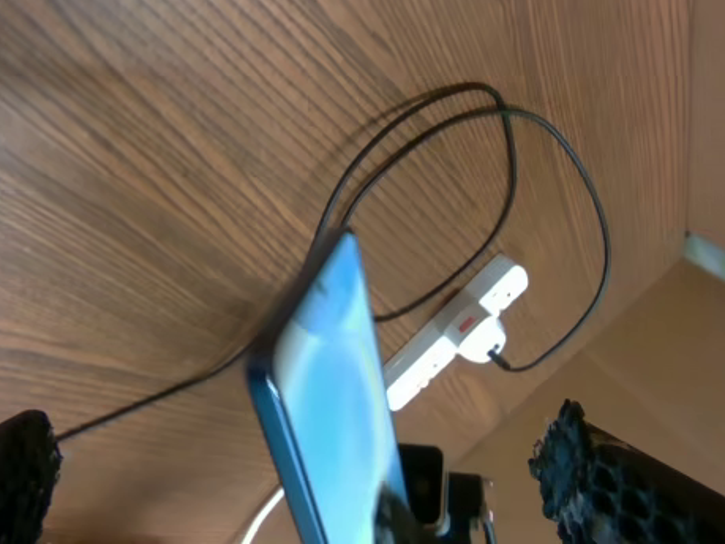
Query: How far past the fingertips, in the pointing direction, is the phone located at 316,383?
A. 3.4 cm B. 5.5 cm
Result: A. 3.4 cm
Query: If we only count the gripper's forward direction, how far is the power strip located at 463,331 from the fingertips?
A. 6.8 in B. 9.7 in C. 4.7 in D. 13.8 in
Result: D. 13.8 in
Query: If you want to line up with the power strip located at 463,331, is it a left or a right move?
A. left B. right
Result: B. right
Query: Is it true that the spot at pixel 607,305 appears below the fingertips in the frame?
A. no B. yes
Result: A. no
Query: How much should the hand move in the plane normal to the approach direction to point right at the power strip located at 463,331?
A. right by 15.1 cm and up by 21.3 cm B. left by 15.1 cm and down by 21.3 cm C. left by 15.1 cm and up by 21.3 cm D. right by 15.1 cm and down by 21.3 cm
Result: D. right by 15.1 cm and down by 21.3 cm
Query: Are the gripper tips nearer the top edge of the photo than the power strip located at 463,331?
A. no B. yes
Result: A. no
